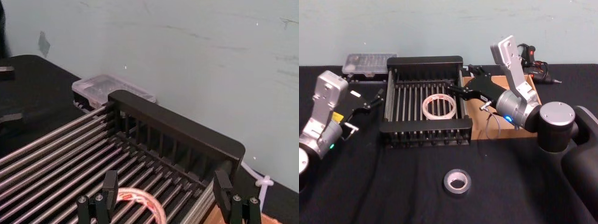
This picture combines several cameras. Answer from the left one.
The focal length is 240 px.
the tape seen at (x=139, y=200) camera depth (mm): 293
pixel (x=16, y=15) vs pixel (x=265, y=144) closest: pixel (x=265, y=144)
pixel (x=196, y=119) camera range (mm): 419
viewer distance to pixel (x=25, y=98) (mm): 525
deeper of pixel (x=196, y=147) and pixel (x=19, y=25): pixel (x=19, y=25)
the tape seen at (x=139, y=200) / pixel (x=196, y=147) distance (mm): 96
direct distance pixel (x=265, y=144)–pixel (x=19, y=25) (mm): 781
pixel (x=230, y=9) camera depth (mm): 306
